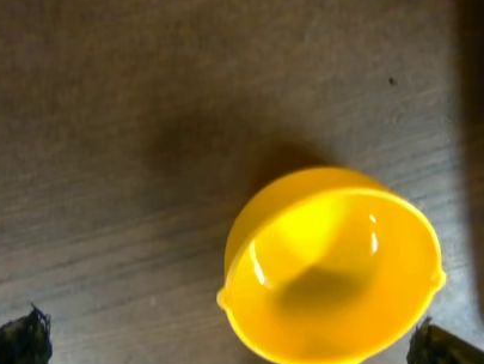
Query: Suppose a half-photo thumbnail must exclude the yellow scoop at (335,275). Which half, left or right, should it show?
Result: Left.
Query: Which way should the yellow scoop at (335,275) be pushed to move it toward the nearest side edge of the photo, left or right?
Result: Right.
